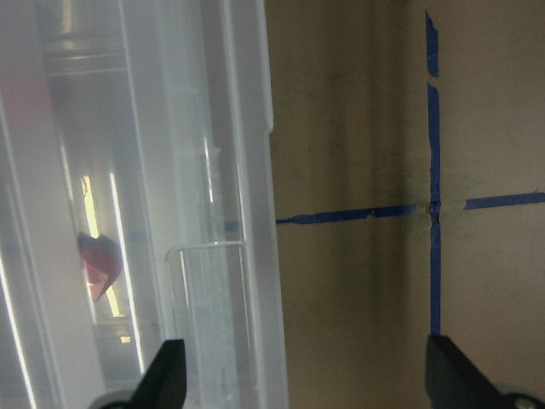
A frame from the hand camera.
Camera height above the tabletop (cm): 36.5
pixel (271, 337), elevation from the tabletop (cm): 19.2
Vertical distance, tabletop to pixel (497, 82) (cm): 0.0
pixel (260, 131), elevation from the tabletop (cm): 18.9
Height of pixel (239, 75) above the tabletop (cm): 18.9
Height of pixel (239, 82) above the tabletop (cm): 18.9
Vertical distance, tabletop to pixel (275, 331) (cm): 19.2
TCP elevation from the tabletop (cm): 22.2
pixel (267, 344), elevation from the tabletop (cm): 19.2
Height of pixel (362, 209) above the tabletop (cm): 0.0
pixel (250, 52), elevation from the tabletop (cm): 18.8
